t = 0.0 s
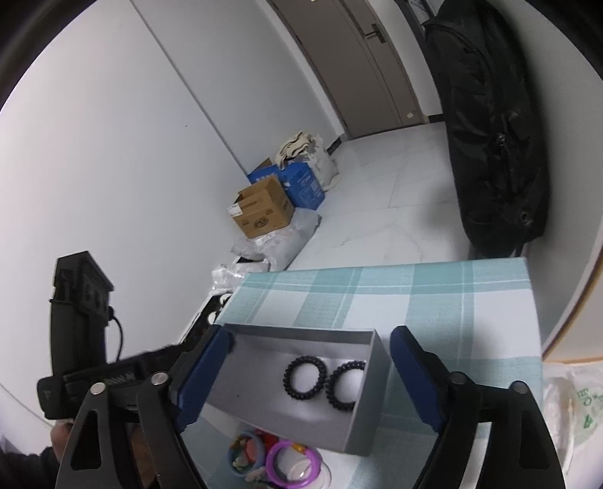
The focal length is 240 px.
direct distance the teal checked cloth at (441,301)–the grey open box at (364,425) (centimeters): 15.0
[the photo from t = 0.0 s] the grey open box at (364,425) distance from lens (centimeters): 13.1
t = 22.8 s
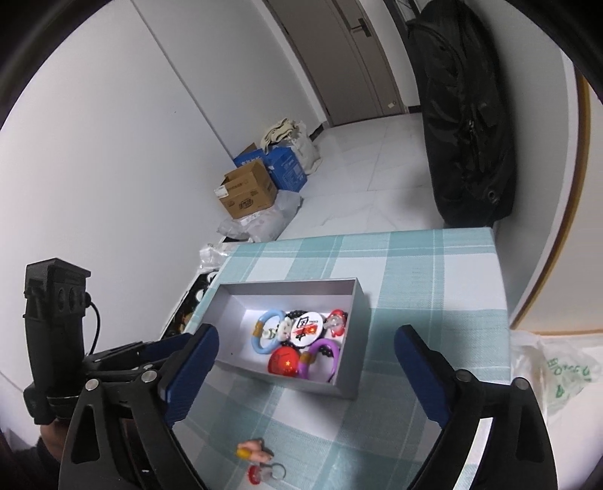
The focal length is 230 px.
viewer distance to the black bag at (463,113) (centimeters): 21.9
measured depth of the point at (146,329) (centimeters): 88.8
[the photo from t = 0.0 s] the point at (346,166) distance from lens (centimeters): 180.8
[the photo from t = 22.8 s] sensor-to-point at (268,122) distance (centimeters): 156.1
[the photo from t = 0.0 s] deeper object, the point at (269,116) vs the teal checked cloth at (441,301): point at (269,116)
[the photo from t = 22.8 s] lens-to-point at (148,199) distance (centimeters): 88.9
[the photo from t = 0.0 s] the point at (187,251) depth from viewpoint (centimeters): 108.6
